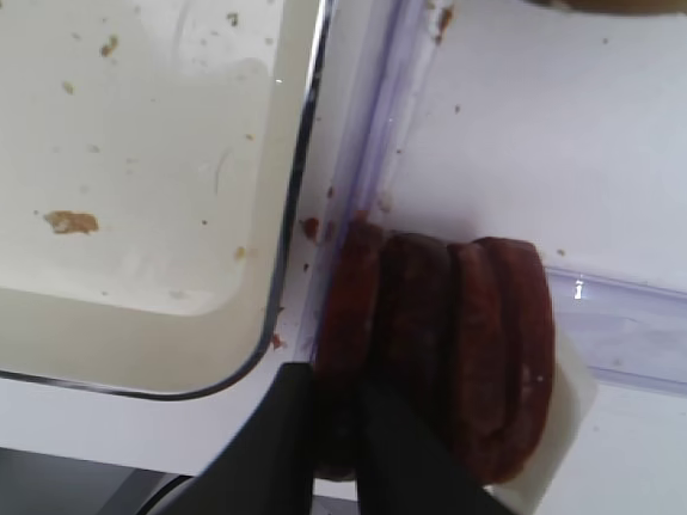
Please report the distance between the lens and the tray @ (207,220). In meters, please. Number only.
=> 0.157
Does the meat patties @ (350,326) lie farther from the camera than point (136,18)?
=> No.
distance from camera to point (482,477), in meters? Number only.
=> 0.120
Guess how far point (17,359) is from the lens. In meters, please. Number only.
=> 0.155
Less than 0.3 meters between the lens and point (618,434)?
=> Yes.
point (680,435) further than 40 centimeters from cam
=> No.
